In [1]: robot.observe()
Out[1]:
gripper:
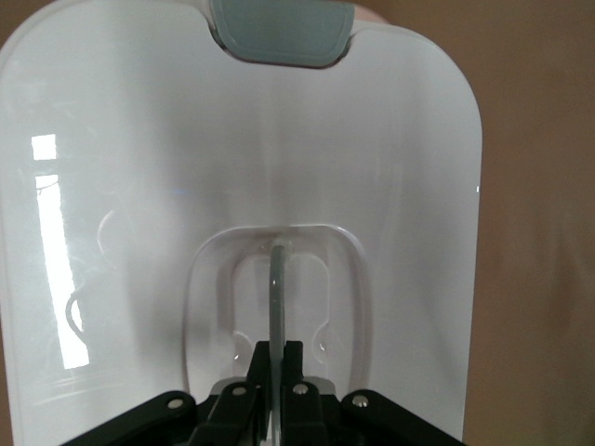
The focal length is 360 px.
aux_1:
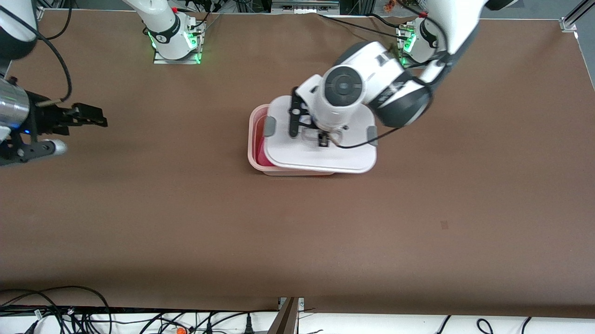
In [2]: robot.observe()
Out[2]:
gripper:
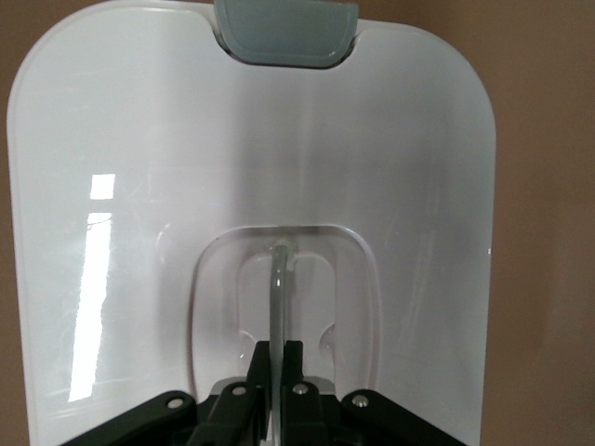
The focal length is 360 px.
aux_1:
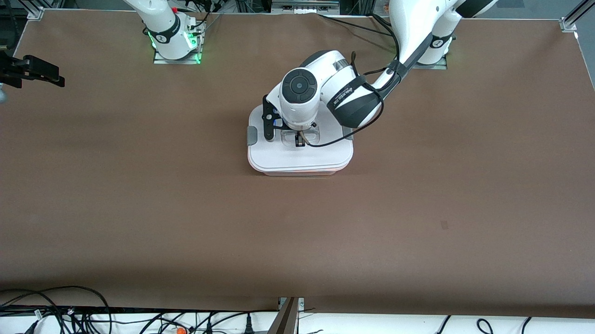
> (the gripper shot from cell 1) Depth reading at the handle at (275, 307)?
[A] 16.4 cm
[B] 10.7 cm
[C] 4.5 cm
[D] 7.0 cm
A
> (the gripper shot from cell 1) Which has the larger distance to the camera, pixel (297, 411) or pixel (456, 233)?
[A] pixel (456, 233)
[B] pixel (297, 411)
A
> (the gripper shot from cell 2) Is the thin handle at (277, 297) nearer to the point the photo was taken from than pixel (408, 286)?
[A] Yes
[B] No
A
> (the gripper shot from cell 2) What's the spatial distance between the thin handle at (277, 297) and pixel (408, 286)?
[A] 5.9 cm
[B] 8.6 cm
B
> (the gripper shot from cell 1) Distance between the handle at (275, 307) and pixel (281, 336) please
1.5 cm
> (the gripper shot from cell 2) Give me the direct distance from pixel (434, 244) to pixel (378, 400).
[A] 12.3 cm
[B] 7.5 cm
A
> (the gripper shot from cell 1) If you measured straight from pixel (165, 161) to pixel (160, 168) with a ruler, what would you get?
0.4 cm
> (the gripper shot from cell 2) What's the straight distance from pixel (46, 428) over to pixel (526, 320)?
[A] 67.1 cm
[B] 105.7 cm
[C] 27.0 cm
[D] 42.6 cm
D
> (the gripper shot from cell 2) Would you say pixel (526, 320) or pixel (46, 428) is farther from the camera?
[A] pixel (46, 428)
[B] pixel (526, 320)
B
